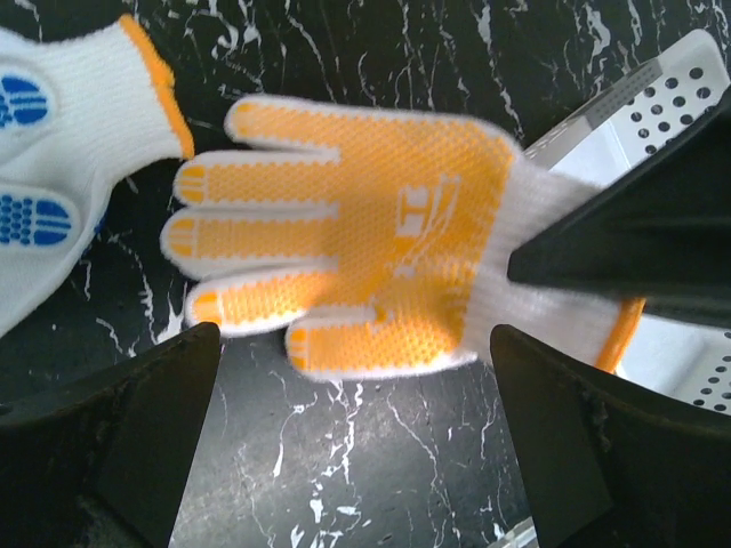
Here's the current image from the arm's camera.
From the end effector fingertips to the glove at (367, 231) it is 70 mm.
